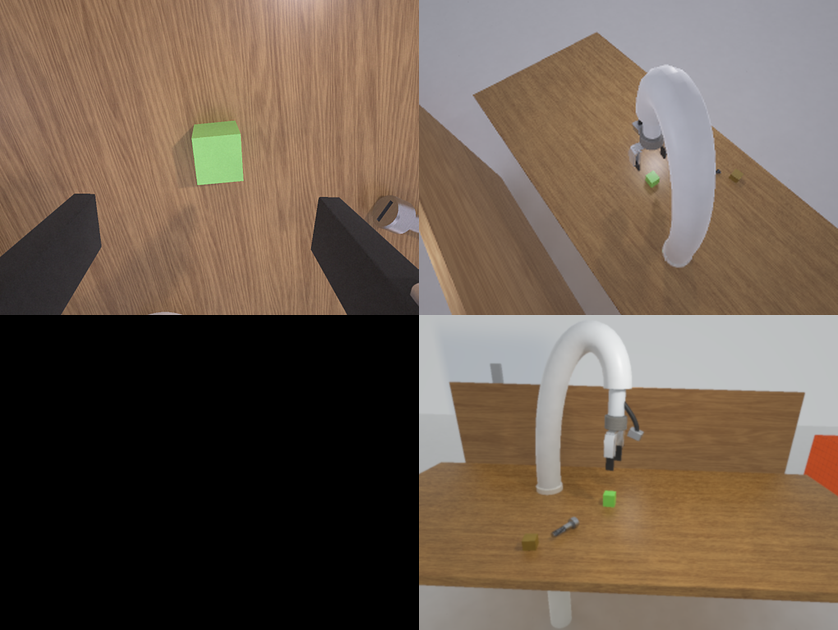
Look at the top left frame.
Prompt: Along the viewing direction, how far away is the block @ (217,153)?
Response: About 8 inches.

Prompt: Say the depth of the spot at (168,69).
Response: About 8 inches.

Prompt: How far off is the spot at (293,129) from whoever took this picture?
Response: About 9 inches.

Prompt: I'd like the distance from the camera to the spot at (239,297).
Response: About 12 inches.

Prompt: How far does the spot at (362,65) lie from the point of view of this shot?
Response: About 8 inches.

